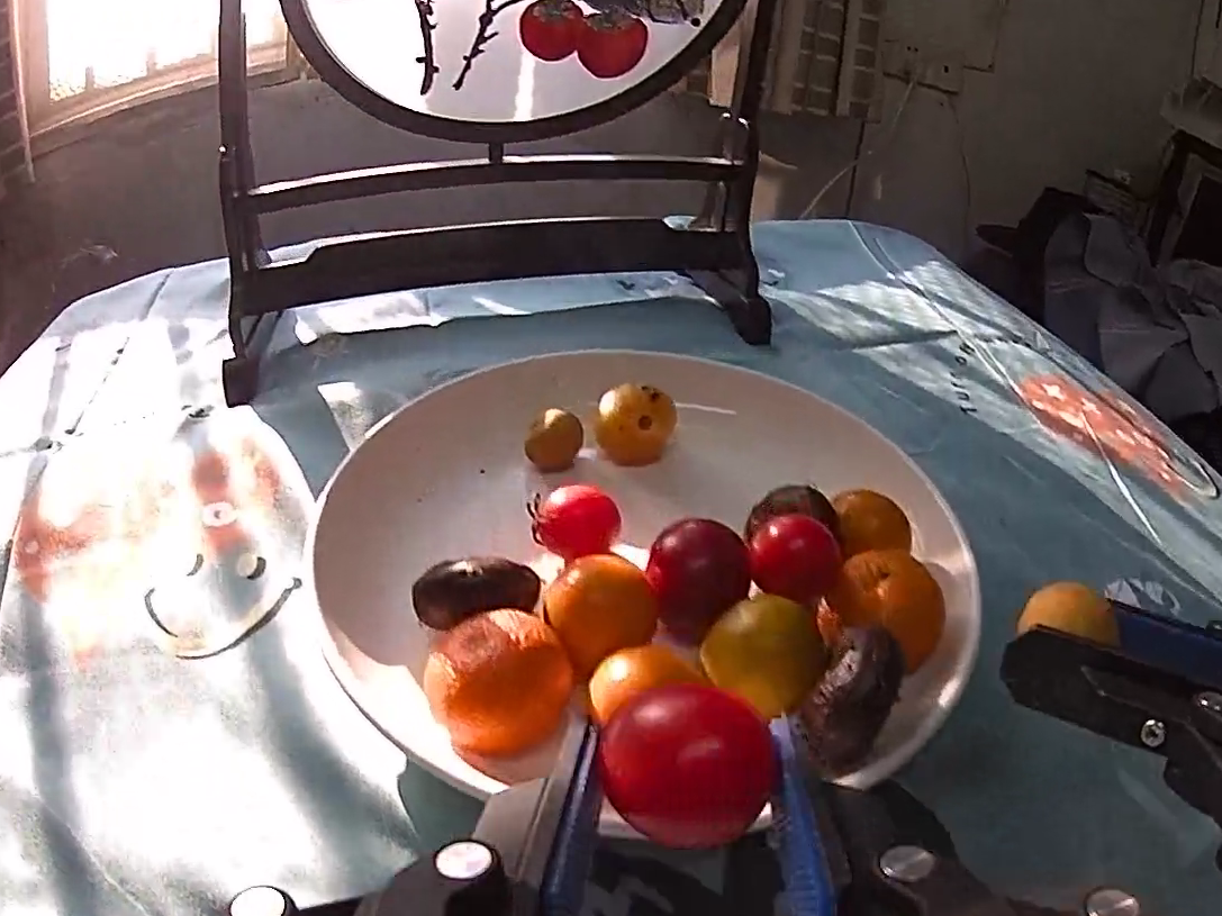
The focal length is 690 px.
### If you nudge a selection box from the red tomato seen at [685, 753] to the fruit seen at [498, 677] on this image using arrow keys, do you press left or right?
Left.

### If the photo is flipped horizontally, on which side of the fruit seen at [498, 677] would the red tomato seen at [685, 753] appear: right or left?
Left.

### Moving straight from the camera at a steady speed, which of the red tomato seen at [685, 753] or the fruit seen at [498, 677] would be reached later?
The fruit.

